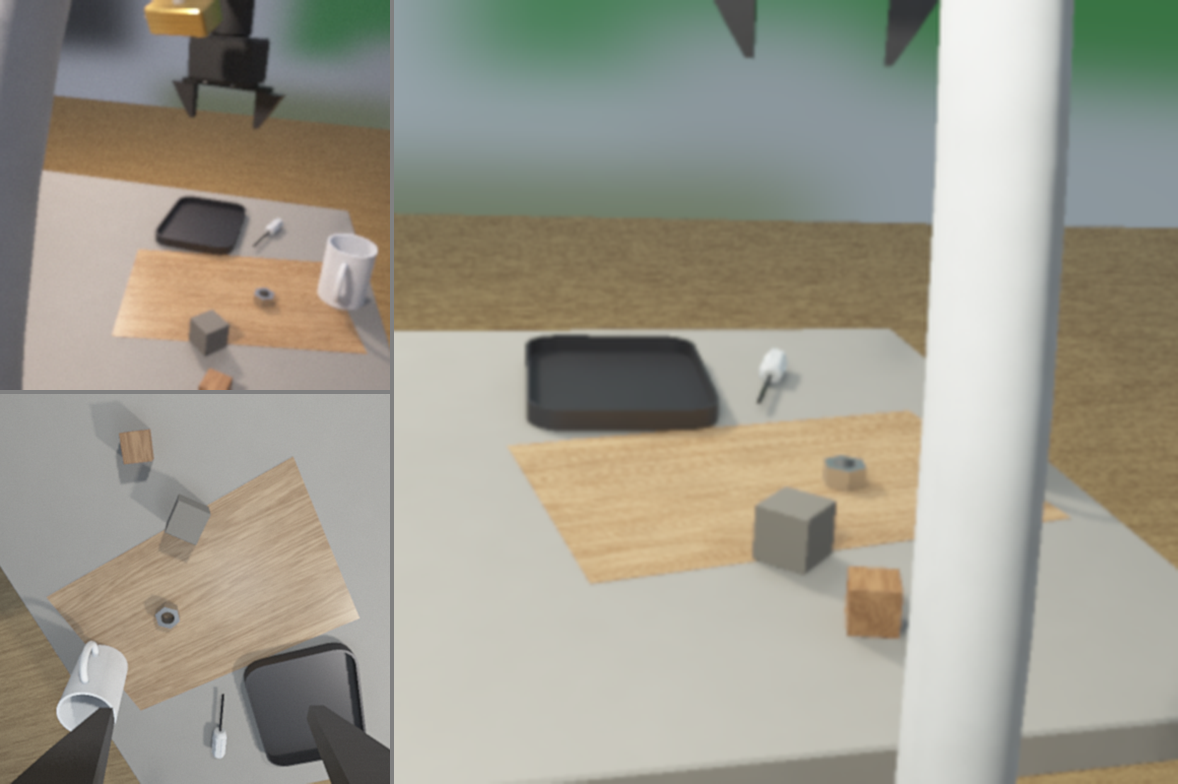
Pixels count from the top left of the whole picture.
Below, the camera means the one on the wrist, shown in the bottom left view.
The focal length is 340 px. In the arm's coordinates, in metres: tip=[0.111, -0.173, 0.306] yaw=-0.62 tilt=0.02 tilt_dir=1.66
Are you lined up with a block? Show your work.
Block: at (187, 519)
Going straight down, the gripper lands at: (192, 523)
Gap right in the picture: about -0.006 m
Gap up in the picture: about 0.005 m
Picture right, in the arm's axes = (cos(yaw), sin(yaw)) = (cos(-0.62), sin(-0.62)) = (0.814, -0.581)
Picture up, in the arm's axes = (-sin(yaw), cos(yaw)) = (0.581, 0.814)
Move = gap right * picture right + gap up * picture up = -0.006 * (0.814, -0.581) + 0.005 * (0.581, 0.814) = (-0.002, 0.008) m
Goal = tip + move = (0.111, -0.173) + (-0.002, 0.008) = (0.109, -0.165) m
Distance to move = sqrt((-0.002)^2 + 0.008^2) = 0.008 m
Lined up (within 0.02 m)? 0.008 < 0.02, so yes
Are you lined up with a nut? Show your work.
Nut: at (166, 620)
Going straight down, the gripper lands at: (192, 523)
Gap right in the picture: about -0.041 m
Gap up in the picture: about -0.154 m
Picture right, in the arm's axes = (cos(yaw), sin(yaw)) = (cos(-0.62), sin(-0.62)) = (0.814, -0.581)
Picture up, in the arm's axes = (-sin(yaw), cos(yaw)) = (0.581, 0.814)
Move = gap right * picture right + gap up * picture up = -0.041 * (0.814, -0.581) + (-0.154) * (0.581, 0.814) = (-0.123, -0.102) m
Goal = tip + move = (0.111, -0.173) + (-0.123, -0.102) = (-0.012, -0.275) m
Distance to move = sqrt((-0.123)^2 + (-0.102)^2) = 0.160 m
Lined up (within 0.02 m)? 0.160 >= 0.02, so no
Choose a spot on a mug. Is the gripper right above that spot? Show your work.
Mug: at (95, 682)
Going straight down, the gripper lands at: (192, 523)
Gap right in the picture: about -0.134 m
Gap up in the picture: about -0.204 m
Picture right, in the arm's axes = (cos(yaw), sin(yaw)) = (cos(-0.62), sin(-0.62)) = (0.814, -0.581)
Picture up, in the arm's axes = (-sin(yaw), cos(yaw)) = (0.581, 0.814)
Move = gap right * picture right + gap up * picture up = -0.134 * (0.814, -0.581) + (-0.204) * (0.581, 0.814) = (-0.228, -0.088) m
Goal = tip + move = (0.111, -0.173) + (-0.228, -0.088) = (-0.117, -0.261) m
Distance to move = sqrt((-0.228)^2 + (-0.088)^2) = 0.244 m
Lined up (within 0.02 m)? 0.244 >= 0.02, so no
